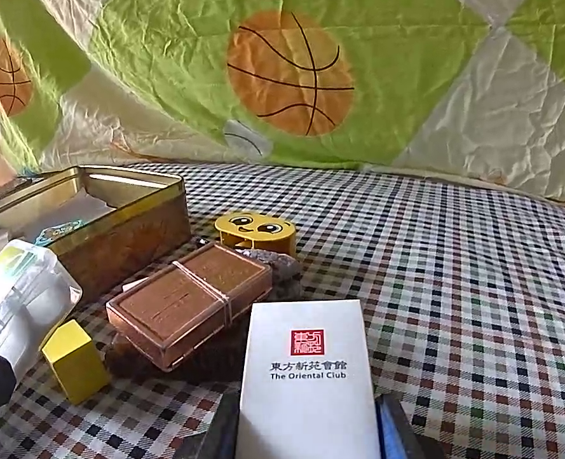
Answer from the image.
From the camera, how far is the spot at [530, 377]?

6.5in

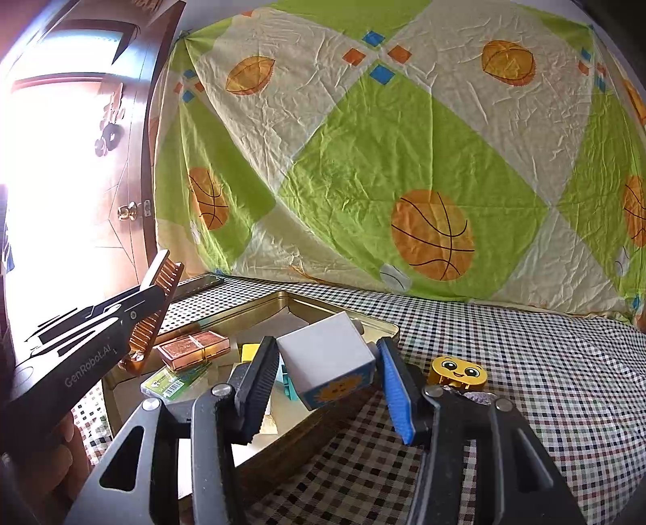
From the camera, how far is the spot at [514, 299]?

14.6in

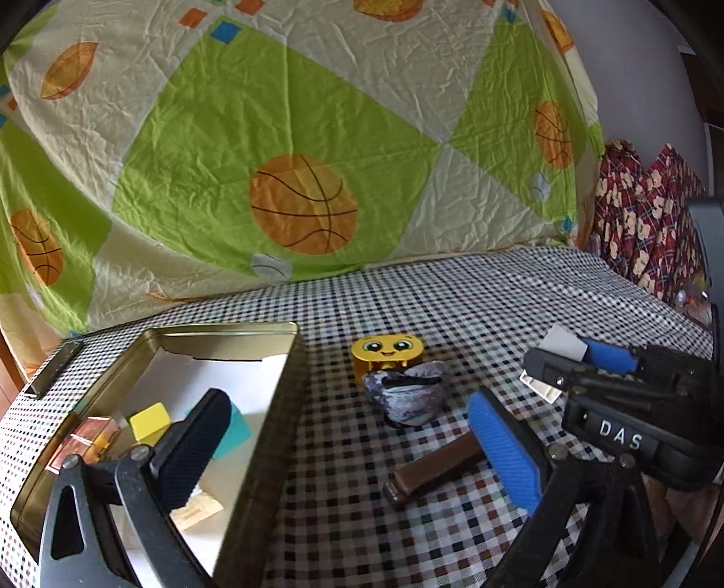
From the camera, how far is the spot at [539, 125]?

17.3in

